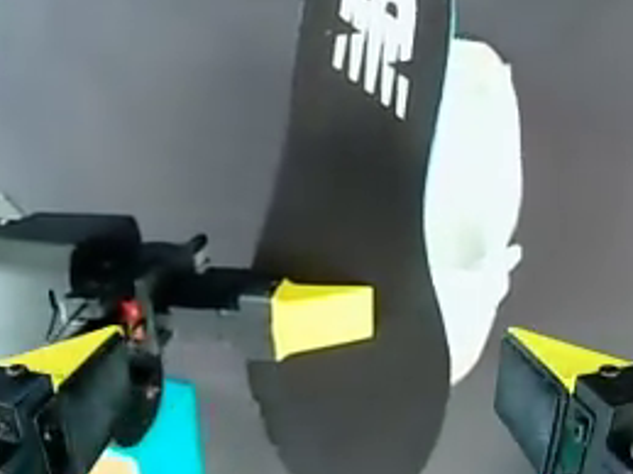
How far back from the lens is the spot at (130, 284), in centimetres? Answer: 20.0 cm
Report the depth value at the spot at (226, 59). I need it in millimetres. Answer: 440 mm
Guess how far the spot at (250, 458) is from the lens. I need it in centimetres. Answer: 55.2 cm
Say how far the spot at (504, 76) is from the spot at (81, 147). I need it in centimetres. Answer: 40.8 cm
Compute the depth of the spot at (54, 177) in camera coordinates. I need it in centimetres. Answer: 50.5 cm
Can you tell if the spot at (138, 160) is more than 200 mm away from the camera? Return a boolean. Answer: true
